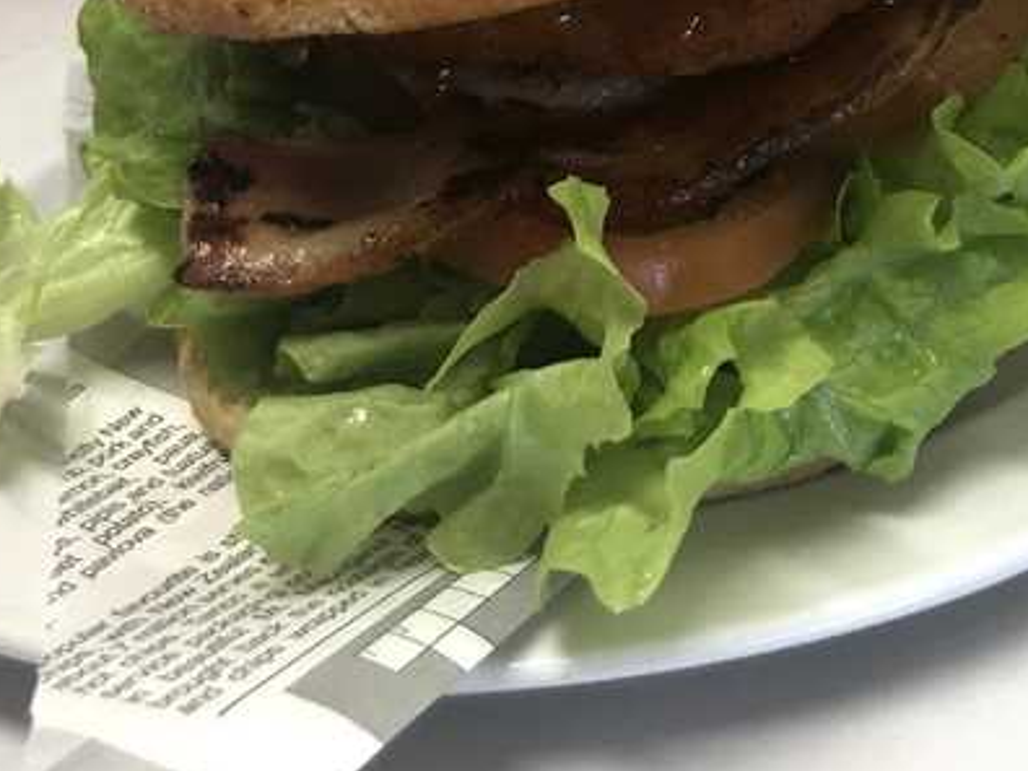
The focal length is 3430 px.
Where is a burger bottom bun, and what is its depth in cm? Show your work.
Location: (232, 419)
Edge pixels: (185, 388), (834, 465)
Apparent size = sqrt((834 - 185)^2 + (465 - 388)^2) = 654 px
Real size ≈ 8.3 cm
Depth = focal length * real size / apparent size = 3430 * 8.3 / 654 = 43.5 cm
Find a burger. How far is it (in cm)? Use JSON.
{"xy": [593, 89], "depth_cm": 42.7}
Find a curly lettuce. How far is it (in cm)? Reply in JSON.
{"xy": [715, 380], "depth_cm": 42.5}
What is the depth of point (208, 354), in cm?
43.8
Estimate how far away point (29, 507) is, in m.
0.430
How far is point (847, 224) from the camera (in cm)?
43.7
